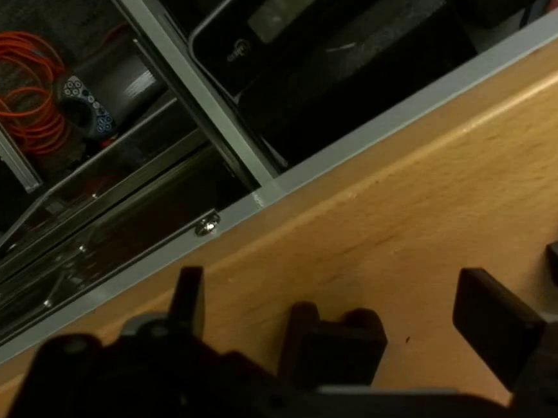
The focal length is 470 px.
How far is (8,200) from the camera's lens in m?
1.231

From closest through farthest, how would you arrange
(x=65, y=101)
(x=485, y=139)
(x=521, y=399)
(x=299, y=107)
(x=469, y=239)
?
(x=521, y=399), (x=485, y=139), (x=469, y=239), (x=299, y=107), (x=65, y=101)

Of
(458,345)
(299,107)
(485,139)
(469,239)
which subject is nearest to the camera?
(485,139)

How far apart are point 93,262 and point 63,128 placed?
2.893ft

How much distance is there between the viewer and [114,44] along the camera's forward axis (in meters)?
1.085

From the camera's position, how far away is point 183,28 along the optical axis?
33.9 centimetres

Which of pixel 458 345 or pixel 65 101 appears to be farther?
pixel 65 101

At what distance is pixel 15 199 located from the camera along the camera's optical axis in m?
1.223

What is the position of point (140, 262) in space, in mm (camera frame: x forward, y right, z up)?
(356, -107, -41)

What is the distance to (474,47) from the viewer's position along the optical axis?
0.339 meters

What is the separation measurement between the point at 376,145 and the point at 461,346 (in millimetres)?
143

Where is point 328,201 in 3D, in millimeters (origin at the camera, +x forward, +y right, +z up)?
(260, 27, 4)

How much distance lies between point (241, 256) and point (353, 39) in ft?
0.539

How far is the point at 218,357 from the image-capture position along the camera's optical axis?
95 millimetres

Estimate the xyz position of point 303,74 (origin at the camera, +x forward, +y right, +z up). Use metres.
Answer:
(0.329, 0.016, 0.093)

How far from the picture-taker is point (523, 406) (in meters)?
0.086

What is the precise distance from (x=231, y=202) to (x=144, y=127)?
73.4 centimetres

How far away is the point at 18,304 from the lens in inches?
17.84

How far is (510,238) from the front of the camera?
272mm

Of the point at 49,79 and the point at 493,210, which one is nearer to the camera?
the point at 493,210

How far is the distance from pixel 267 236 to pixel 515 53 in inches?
6.63

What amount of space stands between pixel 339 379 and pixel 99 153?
93.8cm

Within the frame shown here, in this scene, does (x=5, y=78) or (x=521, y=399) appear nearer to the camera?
(x=521, y=399)
